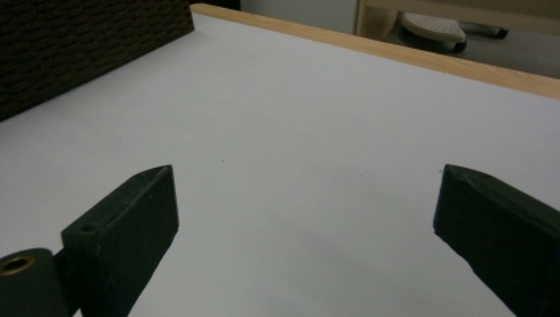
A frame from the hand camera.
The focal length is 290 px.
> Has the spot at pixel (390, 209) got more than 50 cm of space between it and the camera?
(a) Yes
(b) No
(b)
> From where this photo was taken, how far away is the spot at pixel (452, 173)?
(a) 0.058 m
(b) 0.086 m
(b)
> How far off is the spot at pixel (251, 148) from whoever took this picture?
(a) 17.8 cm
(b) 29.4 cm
(b)
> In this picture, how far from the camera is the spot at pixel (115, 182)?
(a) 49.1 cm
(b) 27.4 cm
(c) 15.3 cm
(b)
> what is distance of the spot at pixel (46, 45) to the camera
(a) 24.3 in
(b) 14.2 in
(b)
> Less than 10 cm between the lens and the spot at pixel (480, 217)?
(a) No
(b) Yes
(b)
